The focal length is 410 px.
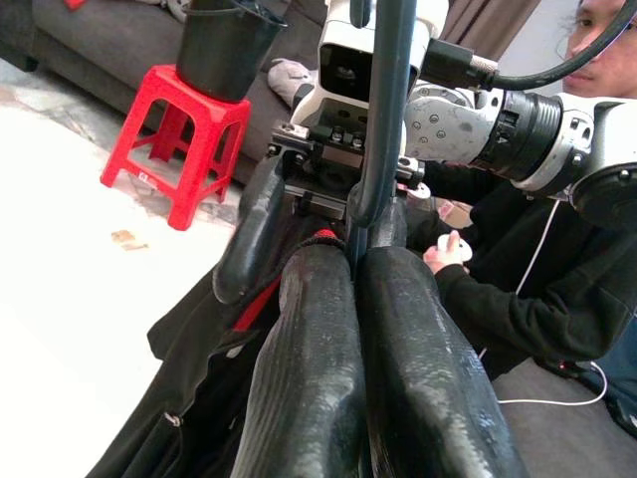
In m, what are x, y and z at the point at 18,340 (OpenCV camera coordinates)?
(-0.604, 0.206, 0.793)

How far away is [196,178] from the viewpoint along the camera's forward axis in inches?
45.03

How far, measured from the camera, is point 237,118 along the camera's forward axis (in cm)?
116.0

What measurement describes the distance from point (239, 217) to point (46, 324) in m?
0.893

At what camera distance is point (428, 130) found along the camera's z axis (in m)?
0.253

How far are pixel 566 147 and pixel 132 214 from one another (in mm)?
1126

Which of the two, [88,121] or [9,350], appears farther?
[88,121]

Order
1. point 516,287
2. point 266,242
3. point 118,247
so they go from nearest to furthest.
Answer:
point 266,242, point 516,287, point 118,247

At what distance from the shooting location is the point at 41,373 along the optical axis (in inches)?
30.38

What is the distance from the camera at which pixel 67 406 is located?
0.756 metres

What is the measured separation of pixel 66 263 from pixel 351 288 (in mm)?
1059

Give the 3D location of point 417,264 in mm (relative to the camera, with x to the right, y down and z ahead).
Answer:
(19, 5, 81)

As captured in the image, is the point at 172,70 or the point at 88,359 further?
the point at 172,70

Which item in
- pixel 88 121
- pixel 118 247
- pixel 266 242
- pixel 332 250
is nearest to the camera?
pixel 332 250

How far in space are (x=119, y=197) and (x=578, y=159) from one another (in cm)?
117.9

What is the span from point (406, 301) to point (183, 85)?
1.159 metres

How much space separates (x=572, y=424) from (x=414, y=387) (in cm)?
101.2

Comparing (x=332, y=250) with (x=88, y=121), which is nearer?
(x=332, y=250)

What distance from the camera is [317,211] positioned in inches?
8.01

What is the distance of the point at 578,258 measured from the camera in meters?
0.663

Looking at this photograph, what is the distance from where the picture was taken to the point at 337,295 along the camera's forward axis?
70 mm

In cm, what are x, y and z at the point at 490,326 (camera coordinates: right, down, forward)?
(28.4, 15.0, 67.0)

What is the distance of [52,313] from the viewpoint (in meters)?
0.857
